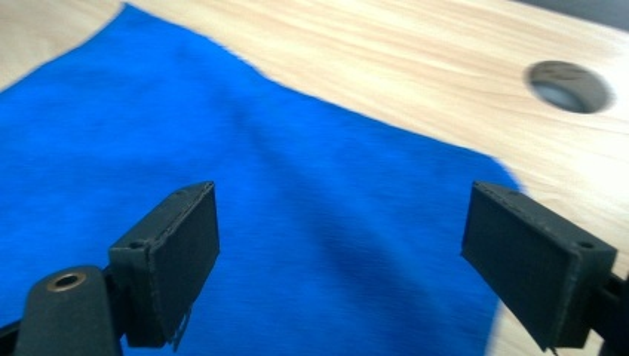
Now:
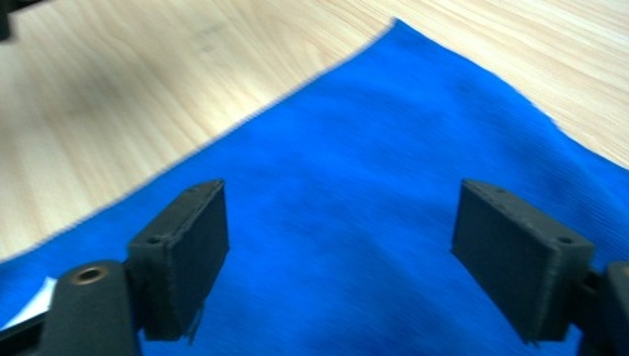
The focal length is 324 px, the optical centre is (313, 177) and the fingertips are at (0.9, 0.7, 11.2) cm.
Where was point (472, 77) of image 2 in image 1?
[191, 44]
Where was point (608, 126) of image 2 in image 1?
[307, 65]
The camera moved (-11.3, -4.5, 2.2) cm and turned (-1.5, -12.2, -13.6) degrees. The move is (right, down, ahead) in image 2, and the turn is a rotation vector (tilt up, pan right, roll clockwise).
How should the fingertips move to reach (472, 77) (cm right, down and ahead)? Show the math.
Same point in image 1: (191, 44)
Lens distortion: small
Without the rotation = (191, 44) rotated by (1.5, 12.2, 13.6) degrees = (297, 24)
Shift in x = 297 − 472 = -175 px
Pixels from centre = 297 − 313 = -16 px
Depth = (focal length × move right − pixels from centre × move ahead) / shift = (324 × (-11.3) − (-16) × 2.2) / (-175) = (-3661.2 − (-35.2)) / (-175) = -3626 / (-175) = 20.7 cm
Right of the camera = (x − centre x) × depth / focal length = (472 − 313) × 20.7 / 324 = 10.2 cm
Down from the camera = (y − centre y) × depth / focal length = (77 − 177) × 20.7 / 324 = -6.4 cm
From the fingertips = (right, down, depth) − fingertips = (10.2, -6.4, 20.7) − (0.9, 0.7, 11.2) = (9.3, -7.1, 9.5) cm
Would the fingertips close on that exact spot? no
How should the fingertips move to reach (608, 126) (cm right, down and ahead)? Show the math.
Same point in image 1: (307, 65)
Lens distortion: small
Without the rotation = (307, 65) rotated by (1.5, 12.2, 13.6) degrees = (405, 62)
Shift in x = 405 − 608 = -203 px
Pixels from centre = 405 − 313 = 92 px
Depth = (focal length × move right − pixels from centre × move ahead) / shift = (324 × (-11.3) − 92 × 2.2) / (-203) = (-3661.2 − 202.4) / (-203) = -3863.6 / (-203) = 19.0 cm
Right of the camera ≈ 17.5 cm
Down from the camera ≈ -3.0 cm
From the fingertips = (right, down, depth) − fingertips = (17.5, -3.0, 19.0) − (0.9, 0.7, 11.2) = (16.6, -3.7, 7.8) cm
Would the fingertips close on that exact spot? no
